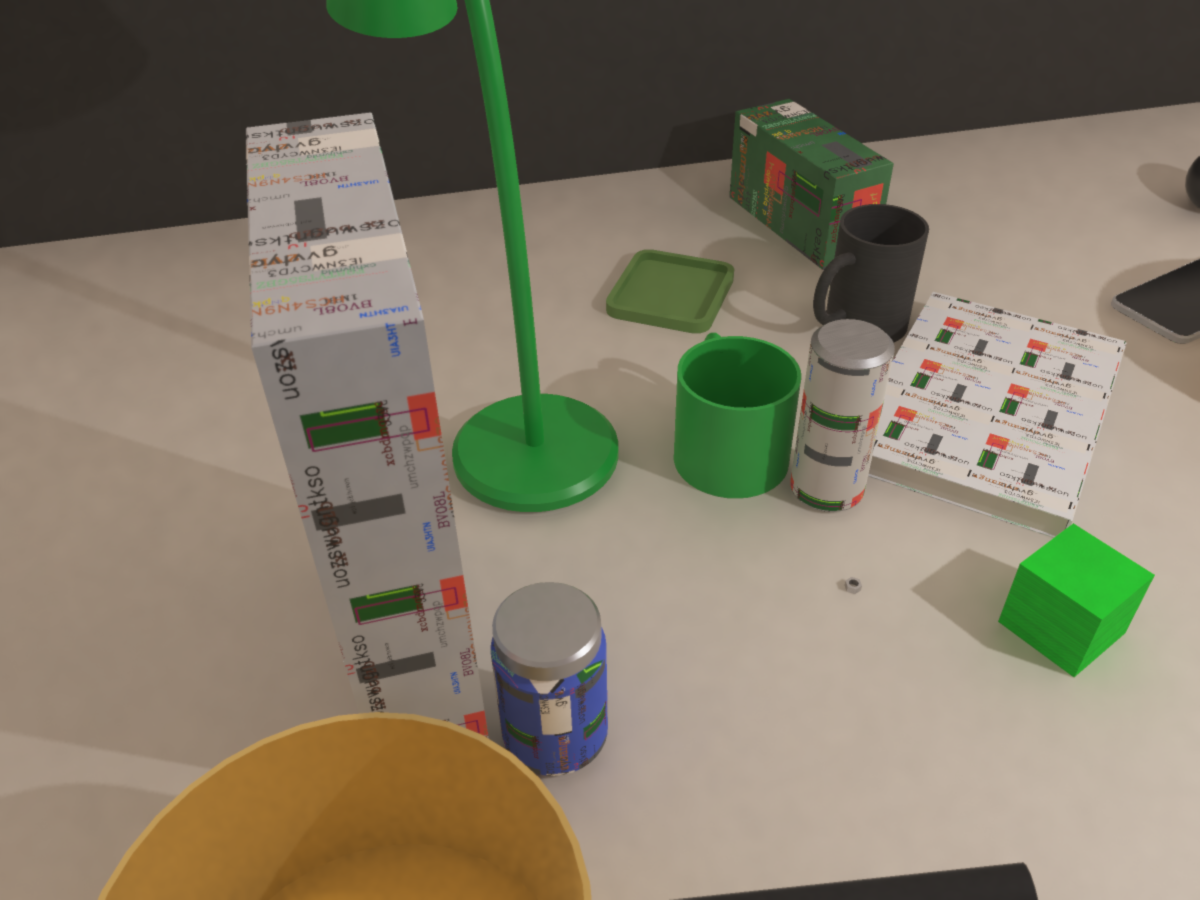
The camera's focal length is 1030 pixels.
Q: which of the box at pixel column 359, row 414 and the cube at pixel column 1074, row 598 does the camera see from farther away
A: cube
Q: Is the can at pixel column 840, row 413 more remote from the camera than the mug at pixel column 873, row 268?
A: No
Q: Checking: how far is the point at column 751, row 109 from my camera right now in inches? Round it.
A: 40
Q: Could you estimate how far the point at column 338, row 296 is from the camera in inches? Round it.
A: 15
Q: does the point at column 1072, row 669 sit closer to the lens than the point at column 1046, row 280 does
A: Yes
